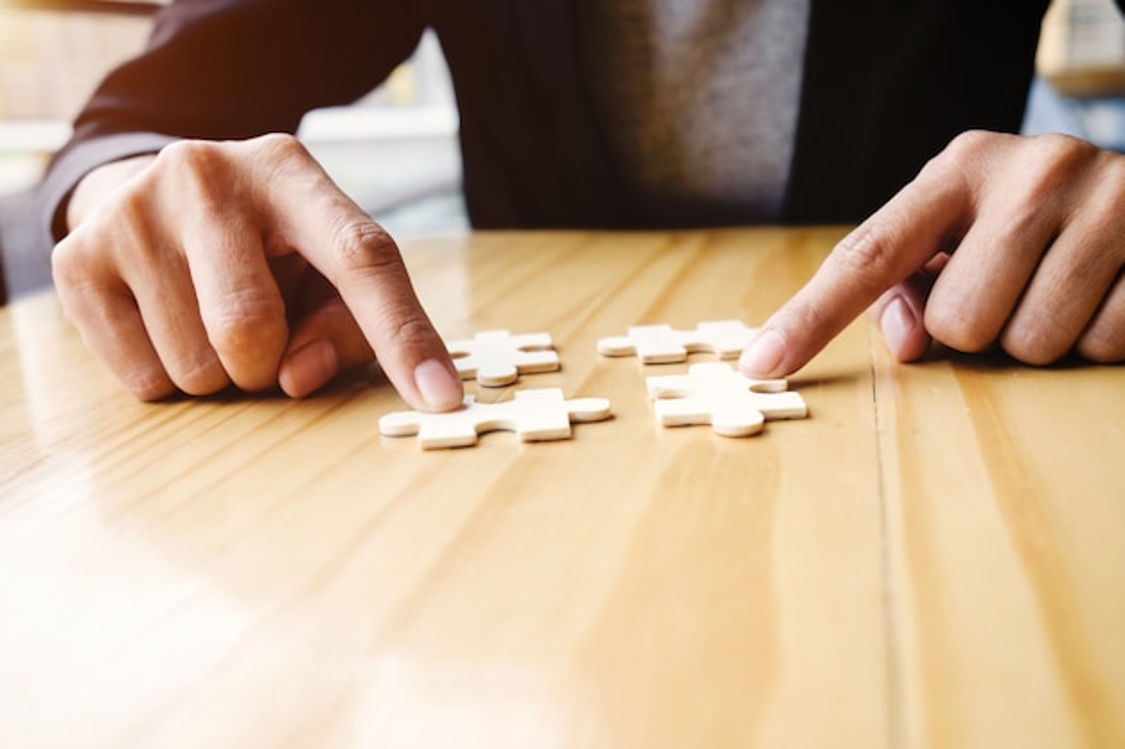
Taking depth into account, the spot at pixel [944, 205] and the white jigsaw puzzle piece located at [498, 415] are 13.0cm apart.
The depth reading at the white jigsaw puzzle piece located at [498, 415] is 36.0cm.
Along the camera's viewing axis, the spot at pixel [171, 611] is 28.4cm out.
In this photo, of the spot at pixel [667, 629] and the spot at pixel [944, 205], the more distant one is the spot at pixel [944, 205].
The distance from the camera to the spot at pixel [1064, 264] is 37.9cm.
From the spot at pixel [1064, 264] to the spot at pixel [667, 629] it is 17.2cm.
